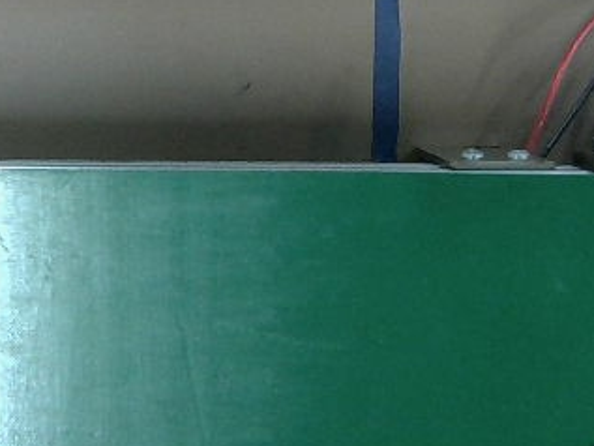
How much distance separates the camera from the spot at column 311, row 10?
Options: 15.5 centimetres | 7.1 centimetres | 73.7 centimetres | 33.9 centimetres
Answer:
33.9 centimetres
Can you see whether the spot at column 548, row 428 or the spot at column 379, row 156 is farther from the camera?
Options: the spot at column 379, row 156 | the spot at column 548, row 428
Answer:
the spot at column 379, row 156
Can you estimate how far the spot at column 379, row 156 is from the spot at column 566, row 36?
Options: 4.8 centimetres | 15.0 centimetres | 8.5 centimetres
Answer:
8.5 centimetres
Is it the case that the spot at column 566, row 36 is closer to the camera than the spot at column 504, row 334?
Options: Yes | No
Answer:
No
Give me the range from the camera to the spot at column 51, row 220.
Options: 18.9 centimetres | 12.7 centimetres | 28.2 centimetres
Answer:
28.2 centimetres
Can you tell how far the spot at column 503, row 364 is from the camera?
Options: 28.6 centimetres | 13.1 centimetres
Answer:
28.6 centimetres
